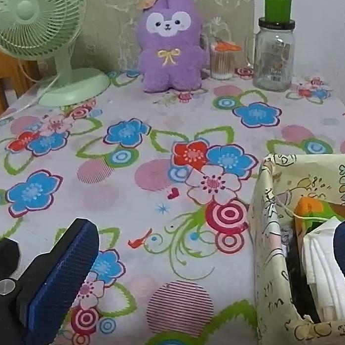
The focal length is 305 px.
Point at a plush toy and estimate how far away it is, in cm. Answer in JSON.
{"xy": [171, 44], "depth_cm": 57.4}
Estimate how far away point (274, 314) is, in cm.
15.0
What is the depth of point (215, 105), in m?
0.552
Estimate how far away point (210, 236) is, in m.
0.305
